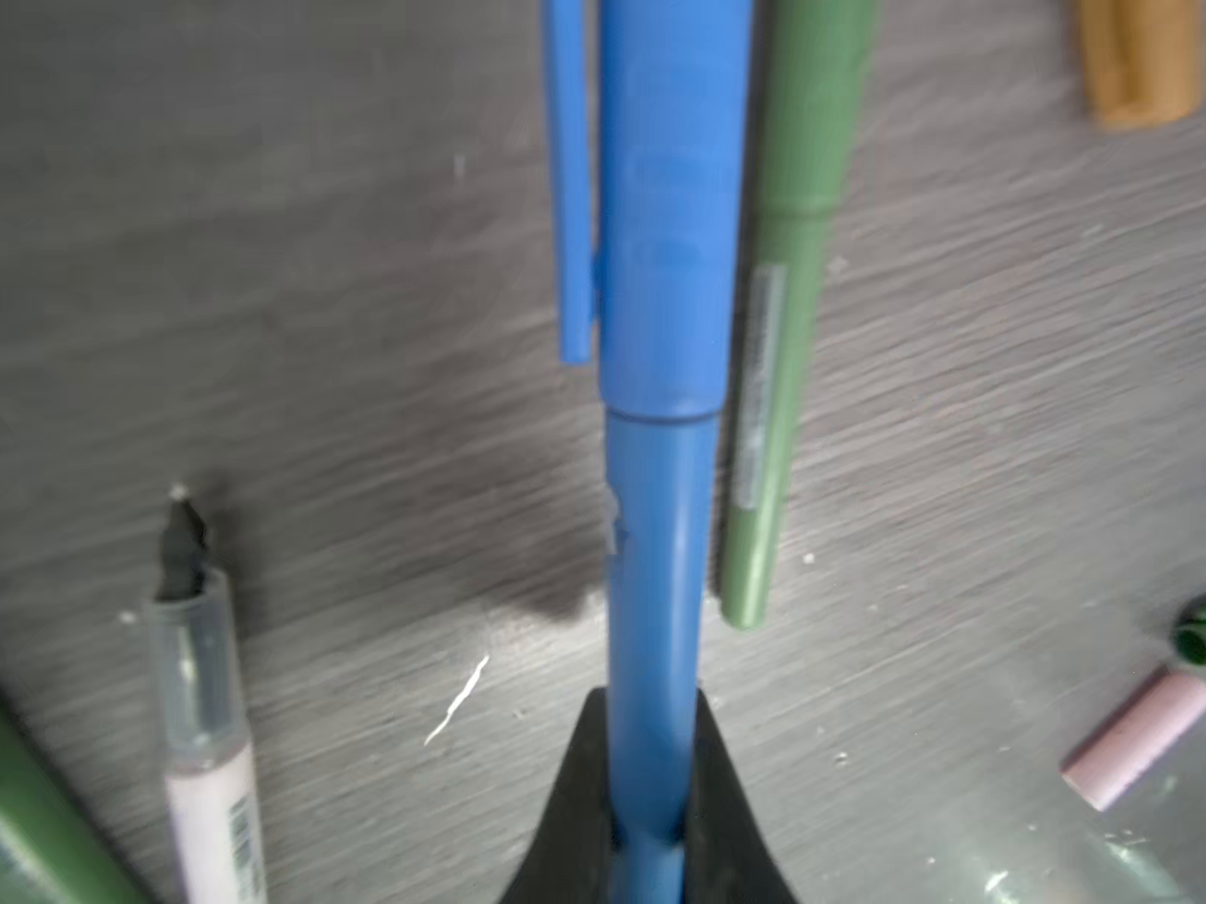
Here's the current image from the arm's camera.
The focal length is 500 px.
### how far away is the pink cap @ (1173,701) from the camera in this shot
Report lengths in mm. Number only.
181

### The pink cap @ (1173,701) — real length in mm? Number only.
57

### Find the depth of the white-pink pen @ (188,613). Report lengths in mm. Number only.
77

